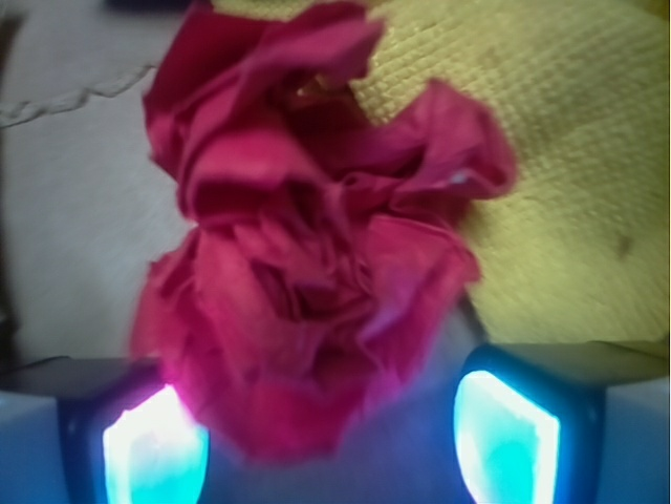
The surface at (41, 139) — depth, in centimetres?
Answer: The camera is 8 cm from the surface at (41, 139).
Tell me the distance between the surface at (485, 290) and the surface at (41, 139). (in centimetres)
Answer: Approximately 11 cm.
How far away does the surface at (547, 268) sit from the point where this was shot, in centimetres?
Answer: 7 cm.
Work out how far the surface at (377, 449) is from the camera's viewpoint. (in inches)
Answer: That's 3 in.
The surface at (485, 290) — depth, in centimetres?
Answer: The surface at (485, 290) sits about 7 cm away.
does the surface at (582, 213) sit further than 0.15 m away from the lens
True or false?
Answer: false
